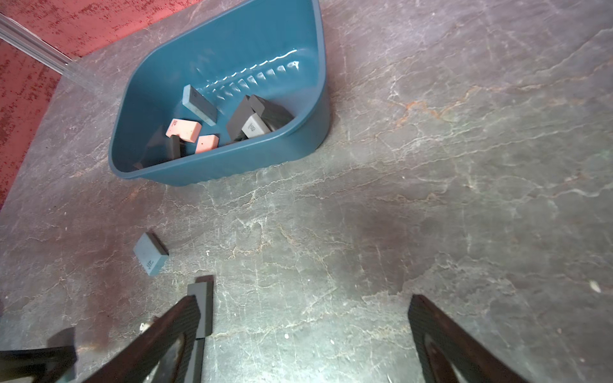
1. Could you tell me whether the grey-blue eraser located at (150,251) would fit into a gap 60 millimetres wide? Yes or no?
yes
